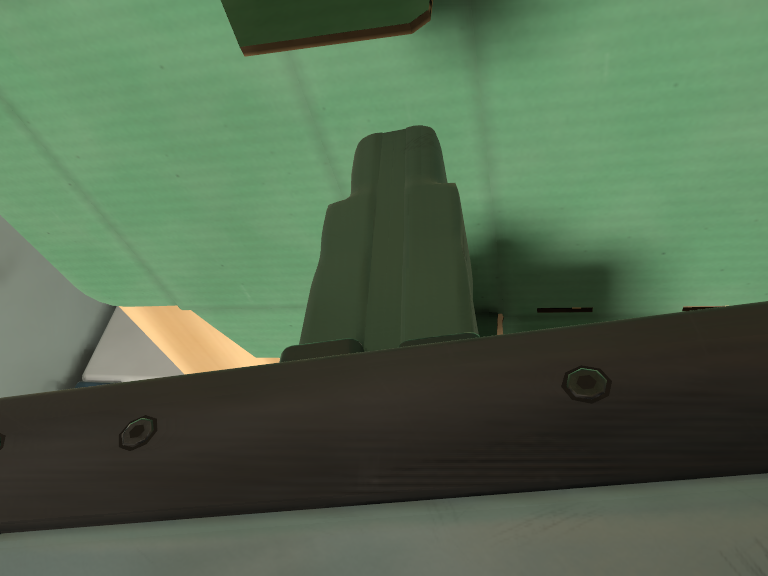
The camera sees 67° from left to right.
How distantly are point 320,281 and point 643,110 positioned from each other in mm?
165

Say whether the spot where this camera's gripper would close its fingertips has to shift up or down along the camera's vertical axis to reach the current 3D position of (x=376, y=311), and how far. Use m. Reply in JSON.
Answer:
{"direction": "down", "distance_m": 0.035}

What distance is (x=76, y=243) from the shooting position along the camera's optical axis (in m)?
0.331

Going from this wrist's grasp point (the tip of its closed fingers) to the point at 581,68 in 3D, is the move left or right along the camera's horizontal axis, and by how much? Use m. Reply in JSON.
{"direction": "right", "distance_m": 0.064}

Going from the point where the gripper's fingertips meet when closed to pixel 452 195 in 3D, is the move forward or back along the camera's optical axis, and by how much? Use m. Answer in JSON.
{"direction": "back", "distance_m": 0.035}

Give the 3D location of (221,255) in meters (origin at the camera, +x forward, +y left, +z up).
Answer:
(0.321, 0.089, 0.018)

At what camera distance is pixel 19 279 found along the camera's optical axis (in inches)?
59.46

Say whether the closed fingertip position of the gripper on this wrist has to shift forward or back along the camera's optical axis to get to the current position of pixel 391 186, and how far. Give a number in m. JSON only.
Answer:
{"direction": "back", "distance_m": 0.026}

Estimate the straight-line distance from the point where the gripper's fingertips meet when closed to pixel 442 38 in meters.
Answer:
0.077

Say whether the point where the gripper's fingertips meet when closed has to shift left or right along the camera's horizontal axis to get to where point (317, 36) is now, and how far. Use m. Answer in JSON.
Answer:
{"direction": "left", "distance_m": 0.021}

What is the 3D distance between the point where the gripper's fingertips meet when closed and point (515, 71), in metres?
0.085

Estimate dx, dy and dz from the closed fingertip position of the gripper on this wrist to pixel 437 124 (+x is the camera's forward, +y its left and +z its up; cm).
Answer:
(8.1, -1.6, 3.3)

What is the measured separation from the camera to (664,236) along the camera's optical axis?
0.860ft

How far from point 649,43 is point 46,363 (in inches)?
68.79

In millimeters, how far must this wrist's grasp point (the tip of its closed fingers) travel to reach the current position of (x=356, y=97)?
88

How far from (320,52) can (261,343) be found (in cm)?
22.8

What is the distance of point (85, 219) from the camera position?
312mm

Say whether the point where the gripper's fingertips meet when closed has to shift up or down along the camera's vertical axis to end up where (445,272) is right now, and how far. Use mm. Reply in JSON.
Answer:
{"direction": "down", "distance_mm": 29}

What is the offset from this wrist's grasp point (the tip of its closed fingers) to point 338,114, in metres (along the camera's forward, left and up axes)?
(0.084, 0.023, 0.038)

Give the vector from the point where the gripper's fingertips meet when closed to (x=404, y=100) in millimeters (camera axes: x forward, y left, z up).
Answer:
(74, -3, 40)
